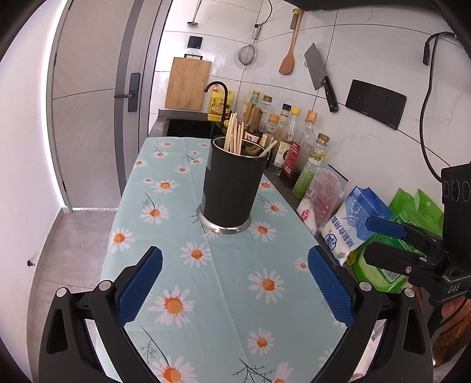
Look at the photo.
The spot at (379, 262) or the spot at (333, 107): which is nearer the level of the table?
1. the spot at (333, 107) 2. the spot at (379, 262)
2. the spot at (379, 262)
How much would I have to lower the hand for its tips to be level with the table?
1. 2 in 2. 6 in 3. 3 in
2. 6 in
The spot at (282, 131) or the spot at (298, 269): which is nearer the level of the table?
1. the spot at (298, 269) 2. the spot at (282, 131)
1. the spot at (298, 269)
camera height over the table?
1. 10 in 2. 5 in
1. 10 in
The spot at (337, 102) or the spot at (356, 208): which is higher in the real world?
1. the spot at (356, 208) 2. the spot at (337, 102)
2. the spot at (337, 102)
